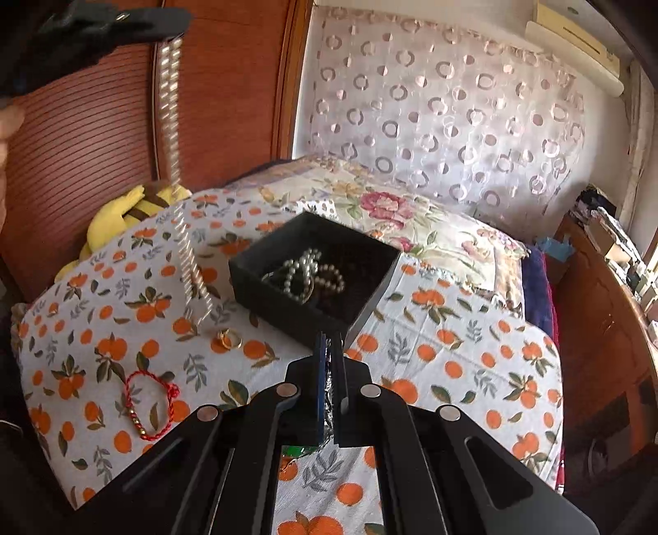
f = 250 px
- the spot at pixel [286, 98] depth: 111.3 cm
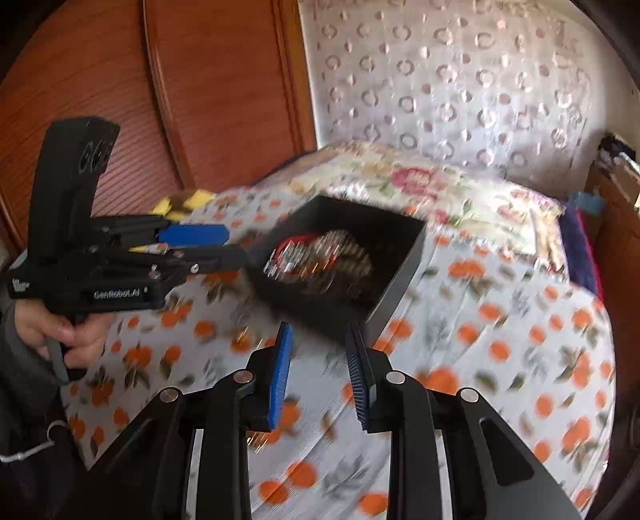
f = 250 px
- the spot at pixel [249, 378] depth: 7.5 cm
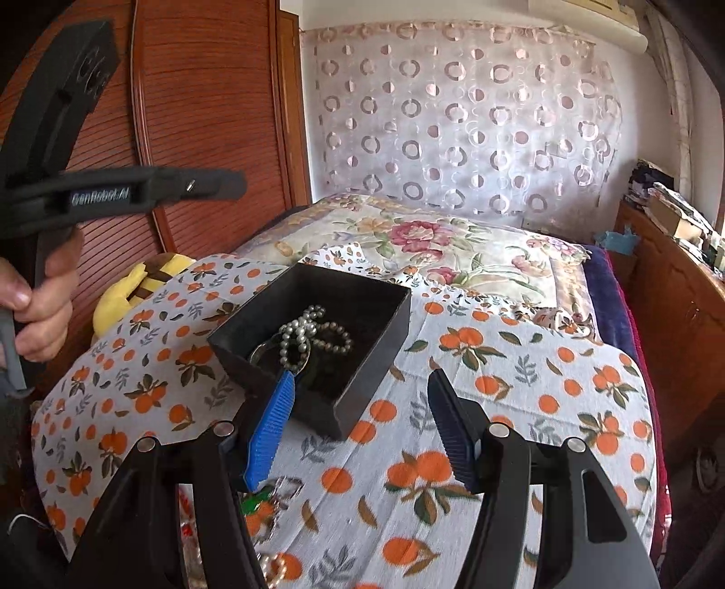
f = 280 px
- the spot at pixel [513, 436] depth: 7.0 cm
